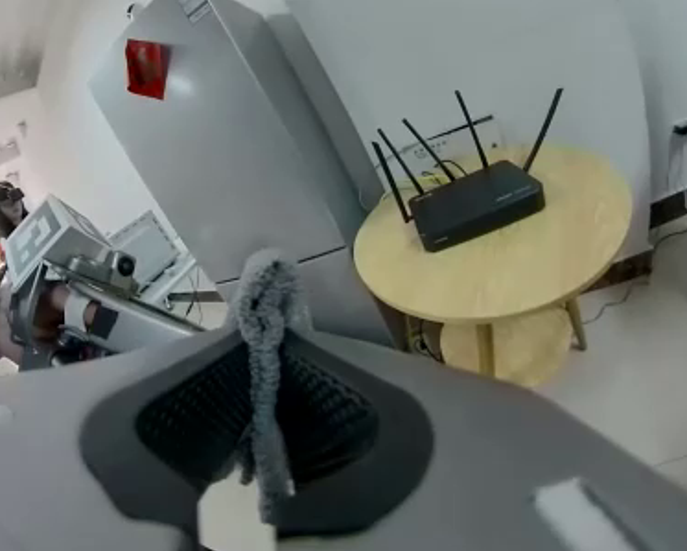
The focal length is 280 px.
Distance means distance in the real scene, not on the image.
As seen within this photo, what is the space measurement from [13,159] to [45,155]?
1219 millimetres

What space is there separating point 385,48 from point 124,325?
0.87 meters

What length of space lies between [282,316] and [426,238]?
0.48 metres

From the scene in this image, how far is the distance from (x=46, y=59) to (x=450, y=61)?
294.4 centimetres

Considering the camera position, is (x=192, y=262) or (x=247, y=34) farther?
(x=192, y=262)

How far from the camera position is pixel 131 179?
5.075 feet

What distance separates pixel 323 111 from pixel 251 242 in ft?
1.94

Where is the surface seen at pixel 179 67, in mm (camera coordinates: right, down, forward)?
(-377, -493, 460)

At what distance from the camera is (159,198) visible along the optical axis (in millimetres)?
717

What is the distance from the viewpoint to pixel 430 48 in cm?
62.0

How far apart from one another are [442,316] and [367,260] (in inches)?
9.19

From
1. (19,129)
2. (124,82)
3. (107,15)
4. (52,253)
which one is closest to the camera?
(52,253)

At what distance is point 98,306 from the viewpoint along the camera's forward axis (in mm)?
135

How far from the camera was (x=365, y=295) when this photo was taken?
880mm

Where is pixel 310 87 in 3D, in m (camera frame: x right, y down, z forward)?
(-0.092, -0.700, 0.893)

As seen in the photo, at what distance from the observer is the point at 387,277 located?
561 millimetres

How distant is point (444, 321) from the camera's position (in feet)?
1.47

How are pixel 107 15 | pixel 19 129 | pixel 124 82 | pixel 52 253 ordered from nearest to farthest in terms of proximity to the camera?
pixel 52 253 < pixel 124 82 < pixel 107 15 < pixel 19 129

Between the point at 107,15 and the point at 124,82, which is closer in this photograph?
the point at 124,82

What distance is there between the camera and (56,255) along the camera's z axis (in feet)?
0.43

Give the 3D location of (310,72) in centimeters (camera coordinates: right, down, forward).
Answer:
(-8.5, -74.2, 85.4)

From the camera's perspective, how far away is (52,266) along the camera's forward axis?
0.13 meters

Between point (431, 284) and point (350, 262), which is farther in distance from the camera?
point (350, 262)
